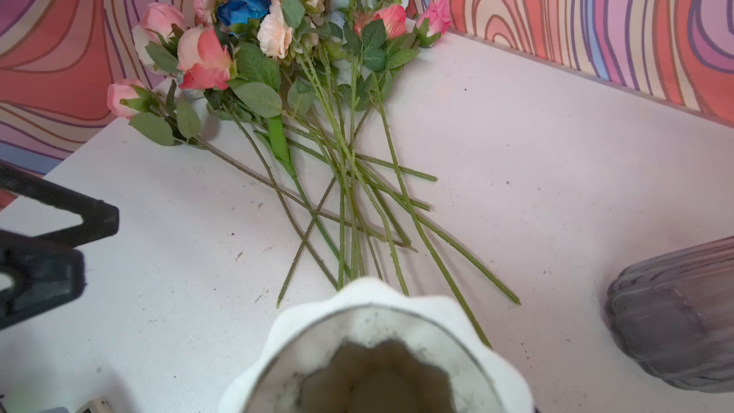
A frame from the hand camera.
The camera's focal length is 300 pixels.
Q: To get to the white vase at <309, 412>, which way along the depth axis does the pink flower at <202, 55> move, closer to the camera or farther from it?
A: closer
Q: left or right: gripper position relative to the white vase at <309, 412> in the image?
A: right
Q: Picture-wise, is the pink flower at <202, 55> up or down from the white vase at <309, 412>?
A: up
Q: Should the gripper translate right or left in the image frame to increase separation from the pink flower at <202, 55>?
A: right
